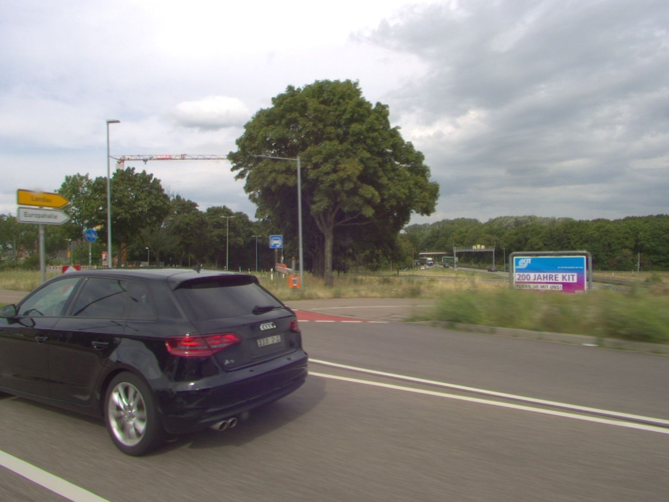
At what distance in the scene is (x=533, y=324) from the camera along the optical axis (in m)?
9.62

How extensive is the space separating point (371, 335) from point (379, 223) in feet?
76.7

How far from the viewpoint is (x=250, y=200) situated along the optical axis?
28.4 metres

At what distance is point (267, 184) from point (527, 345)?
19.1 m

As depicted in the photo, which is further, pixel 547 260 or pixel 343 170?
pixel 547 260

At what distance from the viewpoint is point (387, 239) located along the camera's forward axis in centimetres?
3237

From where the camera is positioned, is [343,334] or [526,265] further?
[526,265]

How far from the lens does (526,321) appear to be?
383 inches

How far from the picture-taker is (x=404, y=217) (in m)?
29.8

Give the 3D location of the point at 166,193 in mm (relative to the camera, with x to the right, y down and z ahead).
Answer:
(-24049, -7927, 62250)

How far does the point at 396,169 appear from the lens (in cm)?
2544

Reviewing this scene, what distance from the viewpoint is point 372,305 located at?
51.6ft

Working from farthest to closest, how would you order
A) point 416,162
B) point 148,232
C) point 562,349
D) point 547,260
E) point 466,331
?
point 148,232
point 547,260
point 416,162
point 466,331
point 562,349

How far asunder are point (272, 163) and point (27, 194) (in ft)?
48.6

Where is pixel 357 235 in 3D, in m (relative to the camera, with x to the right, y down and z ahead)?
(1.61, -1.07, 31.91)

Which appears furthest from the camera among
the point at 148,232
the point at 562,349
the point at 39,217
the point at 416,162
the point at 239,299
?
the point at 148,232

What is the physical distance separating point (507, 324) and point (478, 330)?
609 millimetres

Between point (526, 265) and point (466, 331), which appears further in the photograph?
point (526, 265)

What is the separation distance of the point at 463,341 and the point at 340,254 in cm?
4894

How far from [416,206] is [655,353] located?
1791 cm

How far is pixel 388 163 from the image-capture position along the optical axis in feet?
82.1

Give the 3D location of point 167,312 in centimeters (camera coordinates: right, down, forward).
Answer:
(-129, 46, 336)

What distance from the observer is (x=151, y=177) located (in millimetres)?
61654
